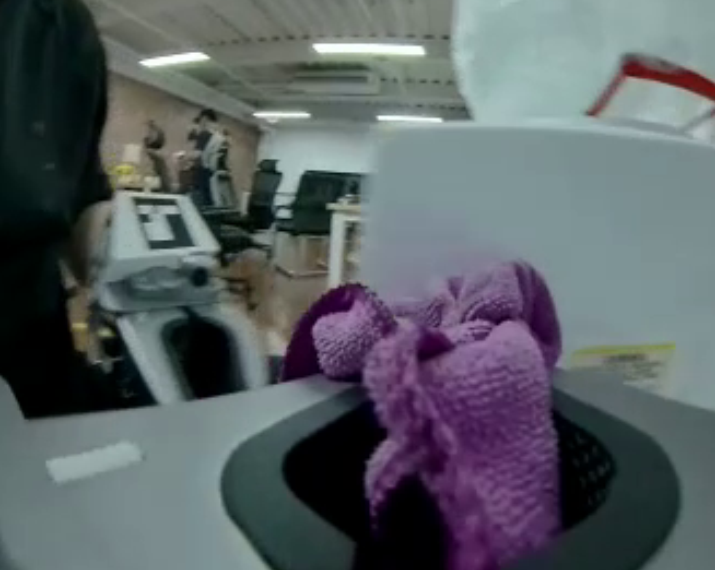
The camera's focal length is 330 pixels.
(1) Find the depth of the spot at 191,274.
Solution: around 268 millimetres
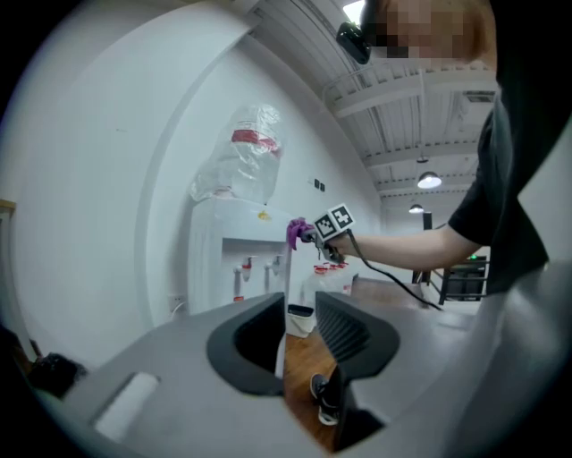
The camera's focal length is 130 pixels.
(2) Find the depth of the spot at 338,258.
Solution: around 368 millimetres
